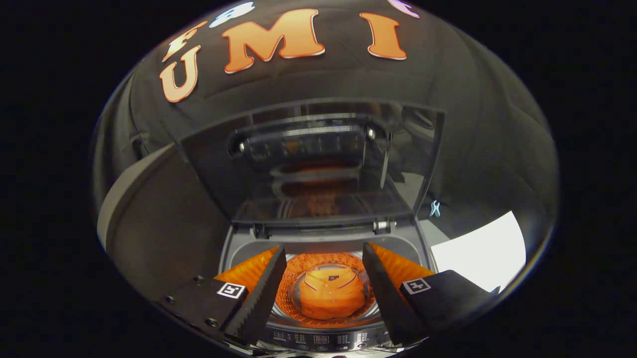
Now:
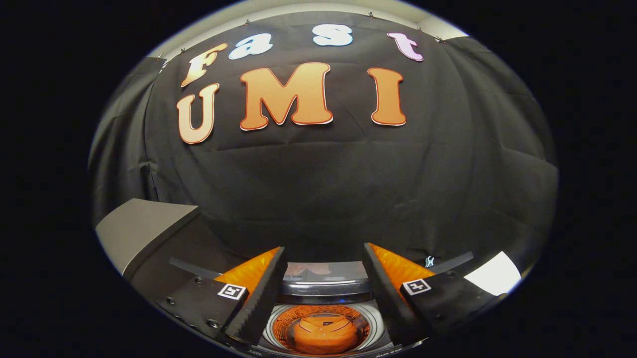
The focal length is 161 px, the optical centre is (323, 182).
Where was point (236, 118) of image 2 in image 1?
[220, 65]
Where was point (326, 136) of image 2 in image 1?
[319, 66]
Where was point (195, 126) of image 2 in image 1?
[179, 85]
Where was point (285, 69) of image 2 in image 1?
[269, 19]
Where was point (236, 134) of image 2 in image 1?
[221, 79]
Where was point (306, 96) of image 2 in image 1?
[293, 35]
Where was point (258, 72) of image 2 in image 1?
[240, 26]
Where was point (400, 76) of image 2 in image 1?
[396, 22]
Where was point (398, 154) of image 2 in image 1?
[400, 85]
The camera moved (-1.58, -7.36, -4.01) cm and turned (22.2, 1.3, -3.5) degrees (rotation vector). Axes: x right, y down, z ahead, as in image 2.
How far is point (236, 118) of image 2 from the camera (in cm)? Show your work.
Same point in image 1: (220, 65)
Lens distortion: too large to triangulate
Depth by eye ≈ 54.8 cm
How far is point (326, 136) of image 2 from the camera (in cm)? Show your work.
Same point in image 1: (319, 66)
Lens distortion: too large to triangulate
Depth by eye ≈ 61.1 cm
